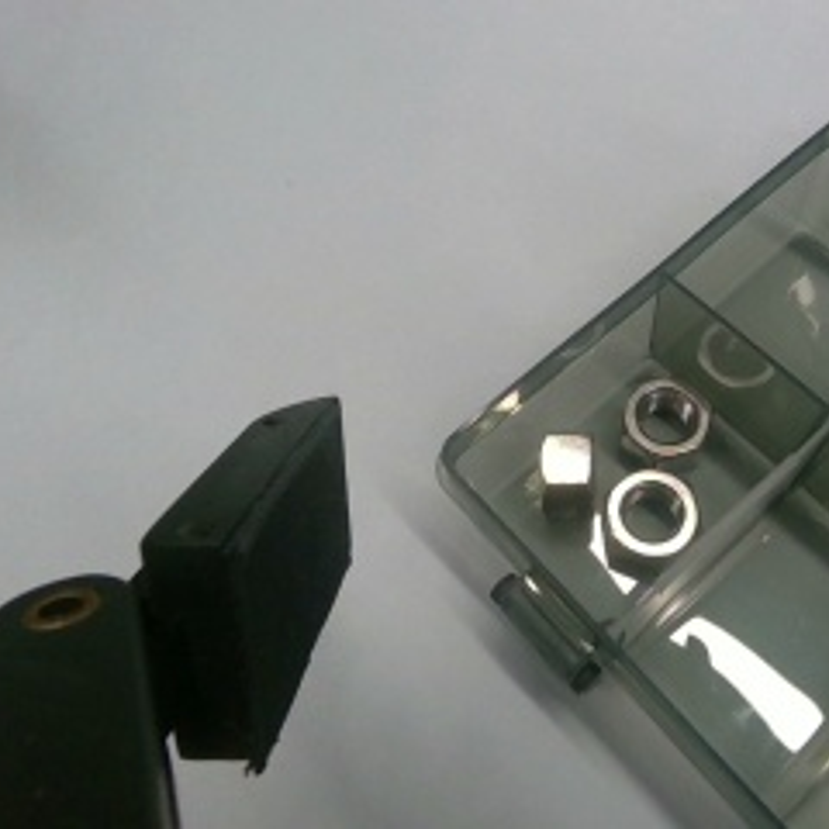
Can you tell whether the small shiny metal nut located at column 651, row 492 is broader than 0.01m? Yes
